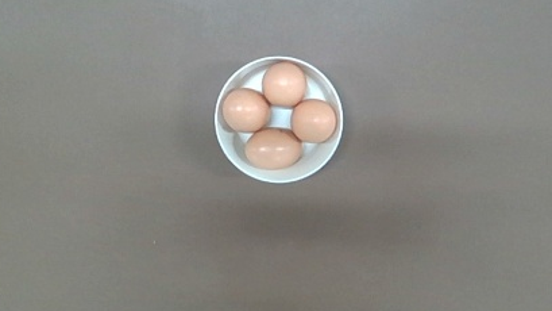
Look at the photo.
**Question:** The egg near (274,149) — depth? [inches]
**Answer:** Around 19.3 in.

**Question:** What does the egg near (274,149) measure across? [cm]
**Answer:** Looks like 5.3 cm.

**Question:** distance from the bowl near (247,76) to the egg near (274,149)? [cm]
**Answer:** The distance is about 7.5 cm.

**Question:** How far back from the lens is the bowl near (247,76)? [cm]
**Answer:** Close to 50.1 cm.

